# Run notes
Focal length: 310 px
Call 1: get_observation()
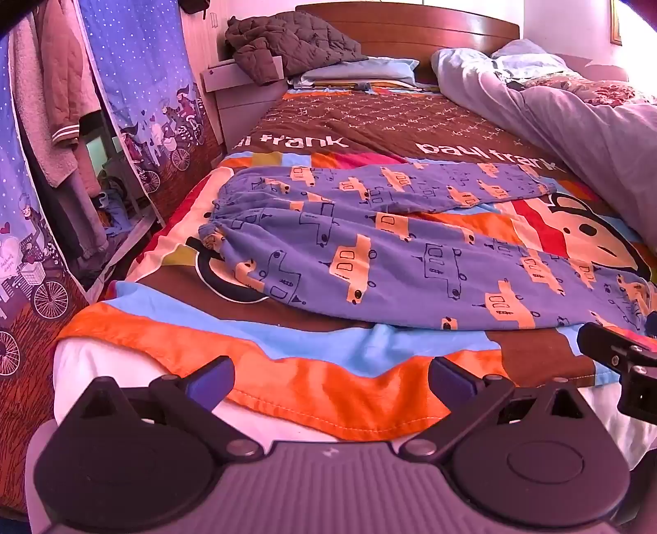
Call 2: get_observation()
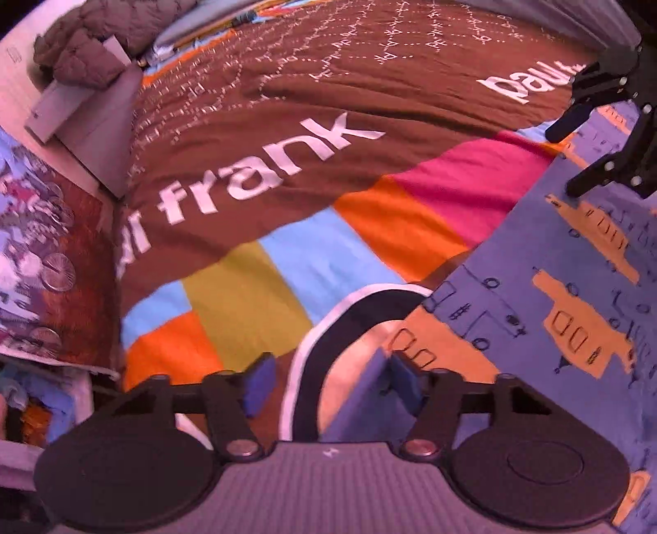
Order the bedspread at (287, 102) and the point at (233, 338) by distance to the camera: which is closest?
the point at (233, 338)
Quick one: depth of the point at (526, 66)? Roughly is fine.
28cm
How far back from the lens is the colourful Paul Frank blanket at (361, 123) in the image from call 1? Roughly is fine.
79cm
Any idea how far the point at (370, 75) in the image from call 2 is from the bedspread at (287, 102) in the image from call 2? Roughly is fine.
11cm
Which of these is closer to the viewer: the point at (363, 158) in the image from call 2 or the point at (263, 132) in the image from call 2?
the point at (363, 158) in the image from call 2
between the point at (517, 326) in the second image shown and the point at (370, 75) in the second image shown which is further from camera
the point at (370, 75) in the second image shown
